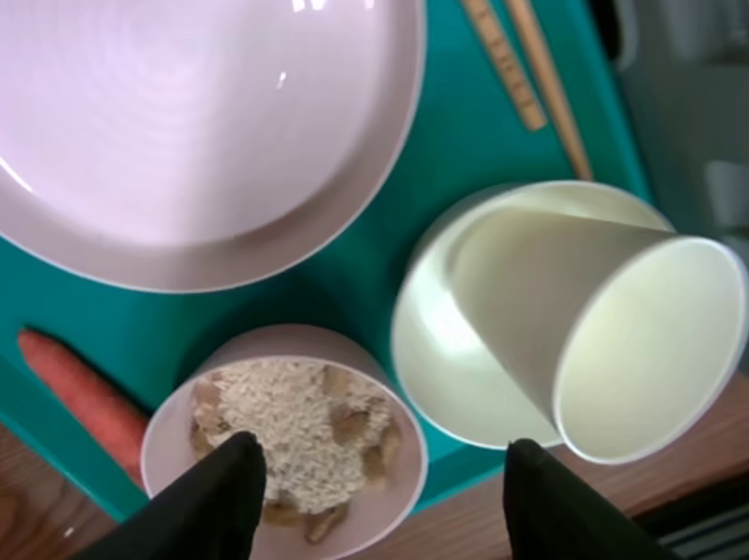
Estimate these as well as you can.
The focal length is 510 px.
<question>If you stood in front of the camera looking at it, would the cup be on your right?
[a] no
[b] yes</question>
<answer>a</answer>
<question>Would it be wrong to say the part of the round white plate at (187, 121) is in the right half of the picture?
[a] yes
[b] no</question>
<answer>a</answer>
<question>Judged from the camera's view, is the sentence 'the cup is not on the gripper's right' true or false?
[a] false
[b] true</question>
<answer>a</answer>
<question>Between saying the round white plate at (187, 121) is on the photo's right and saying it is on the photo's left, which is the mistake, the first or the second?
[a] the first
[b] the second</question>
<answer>a</answer>
